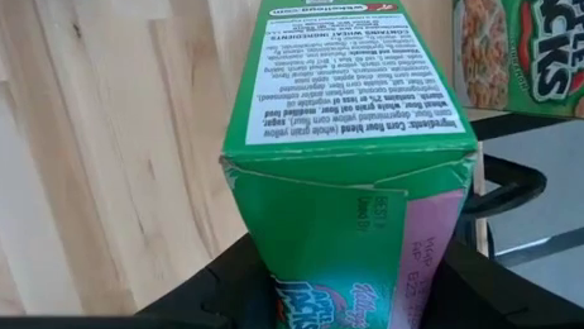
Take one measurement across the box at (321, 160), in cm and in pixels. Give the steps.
Physical span ≈ 4.0 cm
Opposite edges: (227, 136), (463, 198)
Span in the image = √((463 − 227)² + (198 − 136)²) = 244 px
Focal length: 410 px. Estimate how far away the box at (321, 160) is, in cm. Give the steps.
Distance from the camera = focal length × physical span ÷ span in the image = 410 × 4.0 ÷ 244 = 6.7 cm
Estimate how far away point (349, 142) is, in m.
0.062
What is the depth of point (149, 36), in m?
0.329
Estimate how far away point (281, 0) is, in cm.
11.7
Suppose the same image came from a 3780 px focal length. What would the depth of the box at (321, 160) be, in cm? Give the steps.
Distance from the camera = focal length × physical span ÷ span in the image = 3780 × 4.0 ÷ 244 = 62.0 cm
